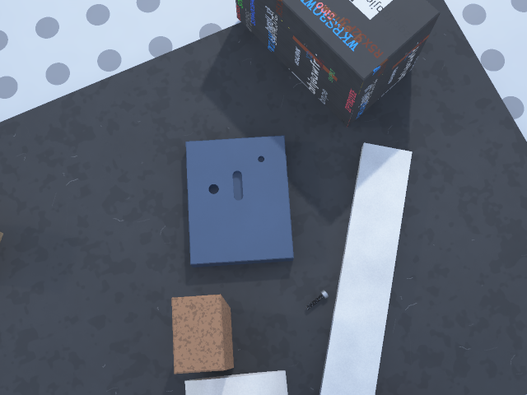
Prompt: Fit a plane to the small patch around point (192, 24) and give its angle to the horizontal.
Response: 0°

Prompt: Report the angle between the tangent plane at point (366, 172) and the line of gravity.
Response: 90°

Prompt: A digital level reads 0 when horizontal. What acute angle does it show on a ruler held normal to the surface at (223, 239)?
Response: 90°

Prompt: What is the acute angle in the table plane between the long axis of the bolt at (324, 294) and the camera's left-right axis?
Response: 38°

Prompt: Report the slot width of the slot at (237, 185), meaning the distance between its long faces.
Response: 0.6 cm

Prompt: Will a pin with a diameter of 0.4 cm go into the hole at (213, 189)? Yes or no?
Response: yes

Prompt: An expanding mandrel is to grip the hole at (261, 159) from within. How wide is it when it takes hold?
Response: 0.4 cm

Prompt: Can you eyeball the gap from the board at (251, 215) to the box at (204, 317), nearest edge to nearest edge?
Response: 2.9 cm

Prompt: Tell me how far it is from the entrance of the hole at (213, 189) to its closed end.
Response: 0.7 cm

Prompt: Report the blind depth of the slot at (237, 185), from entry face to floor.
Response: 0.4 cm

